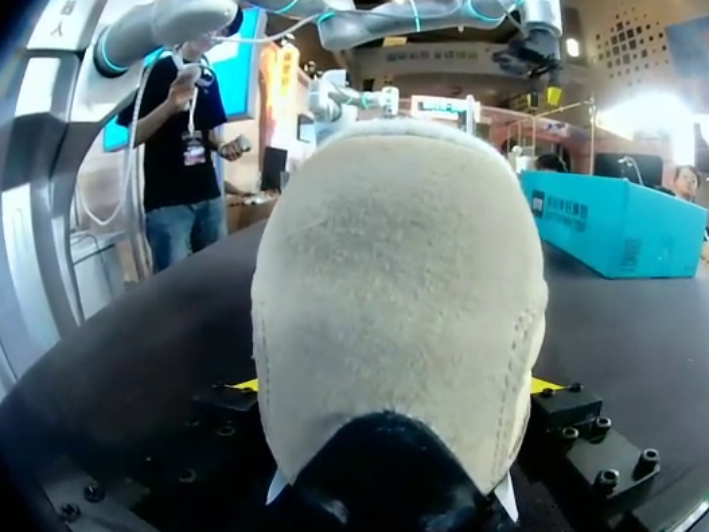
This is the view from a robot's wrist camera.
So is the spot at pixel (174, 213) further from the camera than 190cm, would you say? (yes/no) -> no
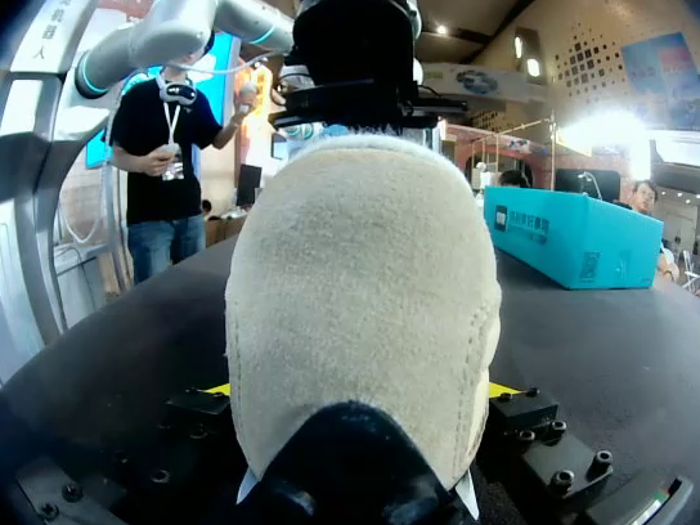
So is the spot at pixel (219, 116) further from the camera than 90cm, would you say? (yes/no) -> yes
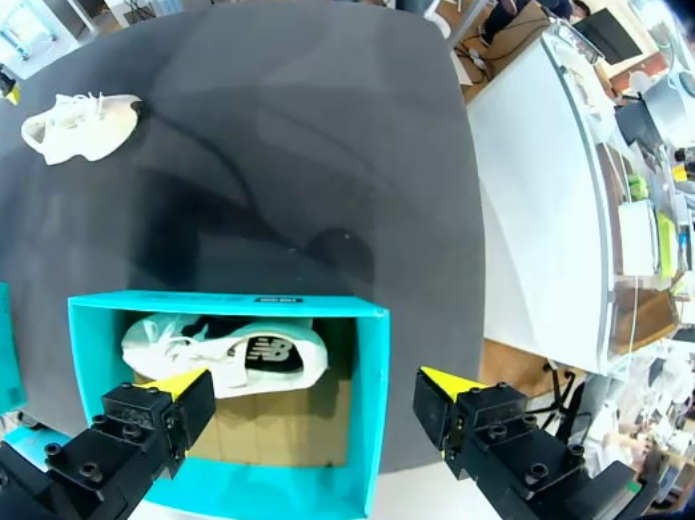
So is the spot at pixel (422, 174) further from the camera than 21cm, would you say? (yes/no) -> yes
